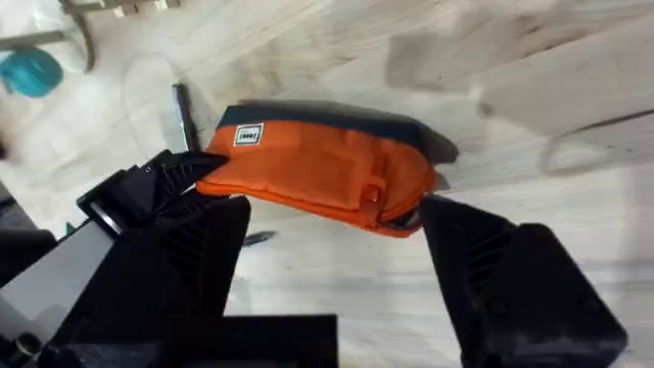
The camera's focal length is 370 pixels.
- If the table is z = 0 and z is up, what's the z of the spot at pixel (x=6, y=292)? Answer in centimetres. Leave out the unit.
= 23.1
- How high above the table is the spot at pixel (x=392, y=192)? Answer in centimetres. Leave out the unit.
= 7.0
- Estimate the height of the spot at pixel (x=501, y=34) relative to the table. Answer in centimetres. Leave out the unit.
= 0.0
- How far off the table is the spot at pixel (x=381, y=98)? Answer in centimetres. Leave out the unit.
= 0.0
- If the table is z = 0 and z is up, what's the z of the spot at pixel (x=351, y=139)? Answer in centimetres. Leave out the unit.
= 4.1
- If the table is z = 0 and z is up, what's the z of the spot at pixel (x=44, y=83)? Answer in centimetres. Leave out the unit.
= 6.5
